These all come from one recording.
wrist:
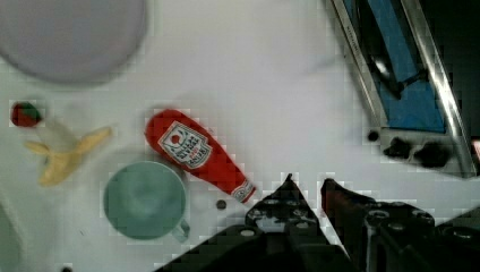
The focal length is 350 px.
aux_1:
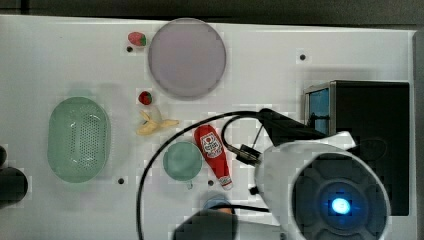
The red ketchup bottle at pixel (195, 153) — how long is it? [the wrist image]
Approximately 16.6 cm.

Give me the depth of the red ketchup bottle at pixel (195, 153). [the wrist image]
Approximately 44.3 cm.

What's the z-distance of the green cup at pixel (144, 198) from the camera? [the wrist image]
Approximately 46.2 cm.

